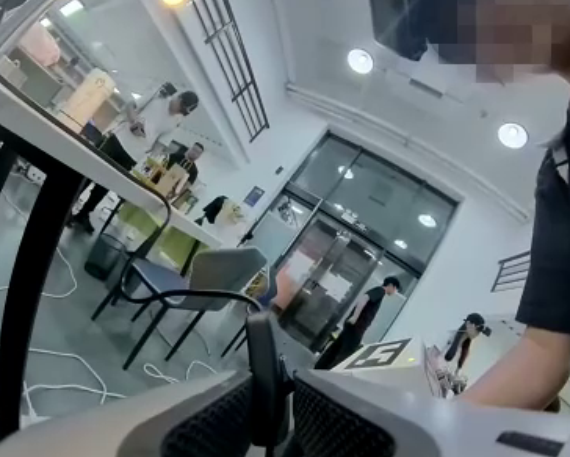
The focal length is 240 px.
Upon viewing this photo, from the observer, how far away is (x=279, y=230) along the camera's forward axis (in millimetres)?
5059

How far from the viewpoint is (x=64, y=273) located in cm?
109.6

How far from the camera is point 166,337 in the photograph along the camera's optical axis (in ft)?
4.42

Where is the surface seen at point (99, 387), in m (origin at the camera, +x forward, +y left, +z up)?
(0.623, 0.699, -0.581)

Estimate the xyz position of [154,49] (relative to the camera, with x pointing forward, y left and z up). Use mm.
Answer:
(2748, 1792, 2616)

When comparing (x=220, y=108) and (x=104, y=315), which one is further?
(x=220, y=108)

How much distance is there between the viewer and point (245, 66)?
4.04 meters

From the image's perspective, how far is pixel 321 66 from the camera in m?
5.07

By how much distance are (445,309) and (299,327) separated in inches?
109.51

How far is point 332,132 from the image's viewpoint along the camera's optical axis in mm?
5654

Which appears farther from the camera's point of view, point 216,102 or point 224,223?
point 224,223

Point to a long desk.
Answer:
(5, 116)

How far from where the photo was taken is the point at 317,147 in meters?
5.65

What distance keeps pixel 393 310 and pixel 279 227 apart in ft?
9.35

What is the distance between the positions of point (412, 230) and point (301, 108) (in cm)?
386.7

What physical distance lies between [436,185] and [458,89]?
6.723 ft

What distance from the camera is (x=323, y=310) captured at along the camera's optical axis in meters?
4.38

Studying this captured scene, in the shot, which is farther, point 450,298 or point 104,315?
point 450,298
